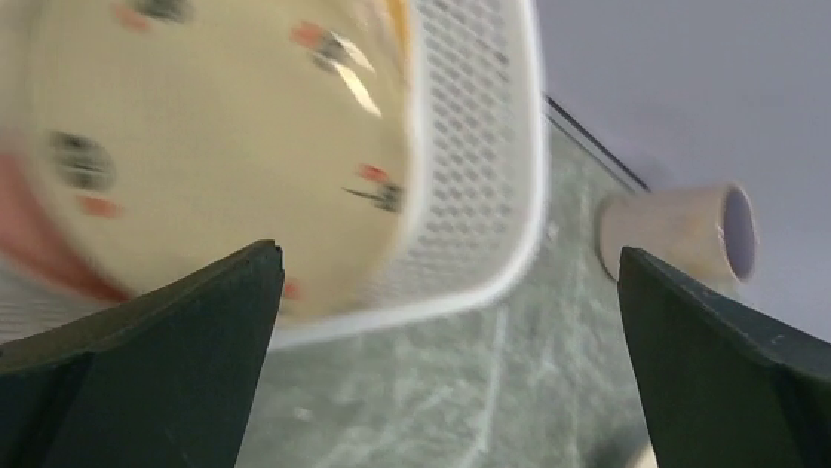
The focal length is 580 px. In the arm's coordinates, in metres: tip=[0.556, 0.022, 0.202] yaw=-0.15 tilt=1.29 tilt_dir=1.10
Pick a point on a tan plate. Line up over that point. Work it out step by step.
Tan plate: at (215, 88)
Going straight down, the gripper lands at: (244, 283)
Offset right in the picture ≈ -0.023 m
Offset up in the picture ≈ 0.072 m
Picture right, in the arm's axes = (cos(yaw), sin(yaw)) = (cos(-0.15), sin(-0.15)) = (0.989, -0.149)
Picture up, in the arm's axes = (-sin(yaw), cos(yaw)) = (0.149, 0.989)
Move = offset right * picture right + offset up * picture up = -0.023 * (0.989, -0.149) + 0.072 * (0.149, 0.989) = (-0.012, 0.075) m
Target = tip + move = (0.556, 0.022) + (-0.012, 0.075) = (0.544, 0.097) m
Length of the move = sqrt((-0.012)^2 + 0.075^2) = 0.076 m
Lined up already (within 0.02 m)? 0.076 >= 0.02, so no
